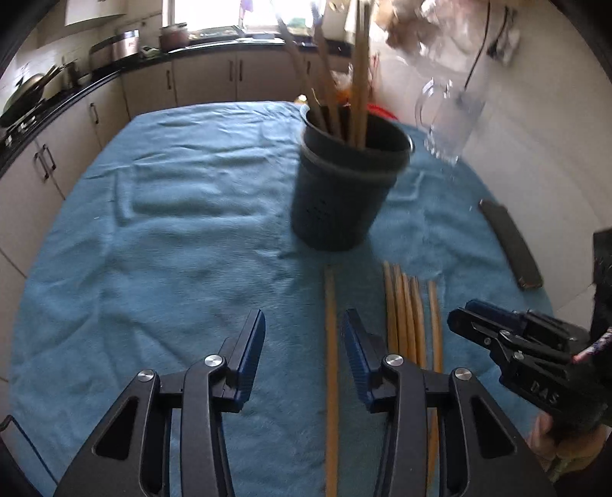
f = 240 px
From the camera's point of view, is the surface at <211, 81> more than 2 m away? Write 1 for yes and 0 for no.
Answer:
0
